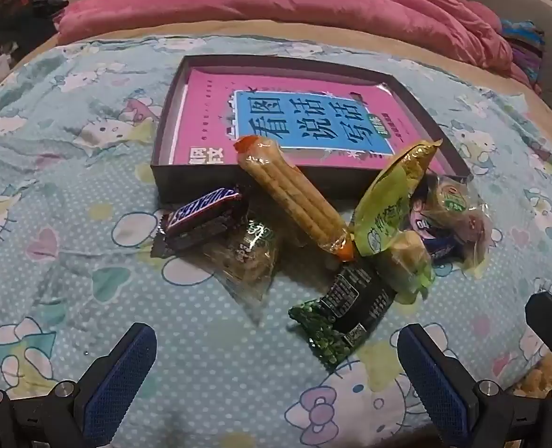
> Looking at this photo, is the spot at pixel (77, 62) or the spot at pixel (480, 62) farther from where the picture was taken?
The spot at pixel (480, 62)
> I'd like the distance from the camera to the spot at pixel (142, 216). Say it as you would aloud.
Twenty centimetres
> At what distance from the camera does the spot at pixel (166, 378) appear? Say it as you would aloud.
Fifteen centimetres
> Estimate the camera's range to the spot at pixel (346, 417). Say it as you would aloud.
Fifteen centimetres
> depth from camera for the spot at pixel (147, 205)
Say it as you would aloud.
Twenty-one centimetres
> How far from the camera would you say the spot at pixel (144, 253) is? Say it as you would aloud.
Nineteen centimetres
